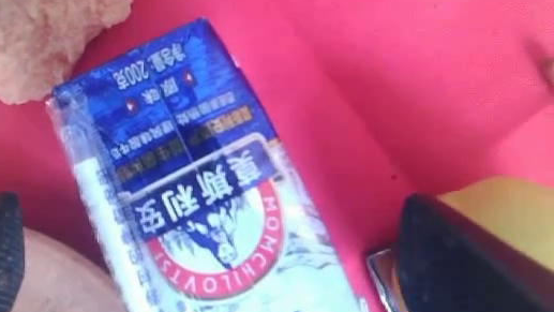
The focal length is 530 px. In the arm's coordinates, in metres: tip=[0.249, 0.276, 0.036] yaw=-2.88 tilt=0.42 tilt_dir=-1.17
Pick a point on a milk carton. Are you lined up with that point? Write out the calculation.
Milk carton: pixel (191, 191)
Where the gripper would land: (216, 229)
Gap right in the picture ≈ -0.006 m
Gap up in the picture ≈ 0.009 m
Picture right, in the arm's axes = (cos(yaw), sin(yaw)) = (cos(-2.88), sin(-2.88)) = (-0.966, -0.259)
Picture up, in the arm's axes = (-sin(yaw), cos(yaw)) = (0.259, -0.966)
Move = gap right × picture right + gap up × picture up = -0.006 × (-0.966, -0.259) + 0.009 × (0.259, -0.966) = (0.008, -0.007) m
Target = tip + move = (0.249, 0.276) + (0.008, -0.007) = (0.257, 0.269) m
Distance to move = √(0.008² + (-0.007)²) = 0.011 m
Lined up (within 0.02 m)? 0.011 < 0.02, so yes
